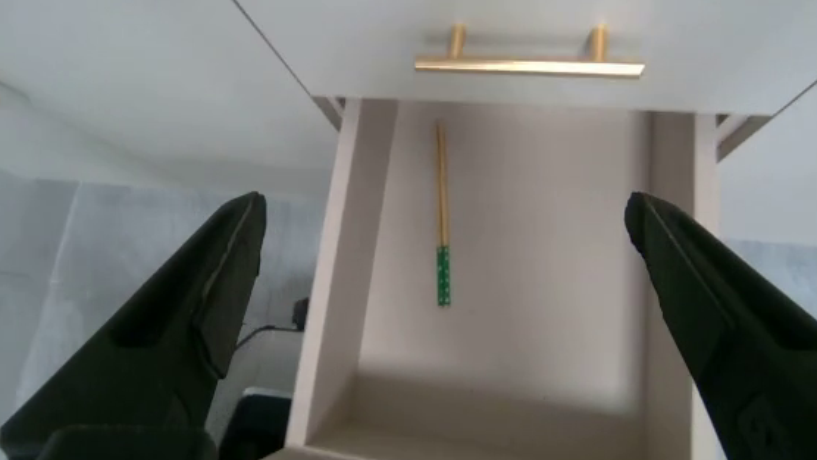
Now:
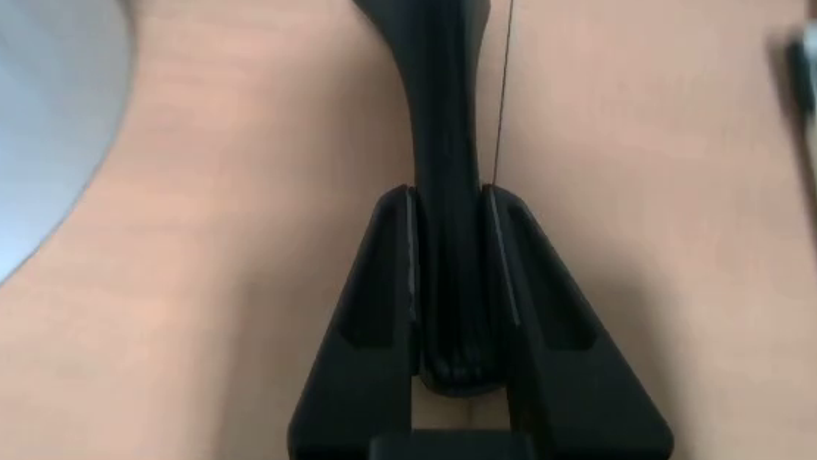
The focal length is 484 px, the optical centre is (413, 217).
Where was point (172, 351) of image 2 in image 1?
out of view
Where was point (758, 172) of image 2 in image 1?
out of view
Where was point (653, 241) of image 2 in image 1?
out of view
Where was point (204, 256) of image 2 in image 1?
out of view
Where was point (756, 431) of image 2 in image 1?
out of view
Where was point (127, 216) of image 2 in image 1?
out of view
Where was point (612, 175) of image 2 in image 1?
out of view
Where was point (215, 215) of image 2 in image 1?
out of view
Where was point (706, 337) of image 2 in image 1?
out of view
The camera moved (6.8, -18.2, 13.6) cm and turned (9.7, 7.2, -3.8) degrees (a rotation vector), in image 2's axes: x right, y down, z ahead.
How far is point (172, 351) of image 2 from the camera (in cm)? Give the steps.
In image 1: out of view, so can't triangulate
Estimated depth ≈ 13.1 cm
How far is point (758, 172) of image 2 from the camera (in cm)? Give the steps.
In image 1: out of view, so can't triangulate
Estimated depth ≈ 15.0 cm
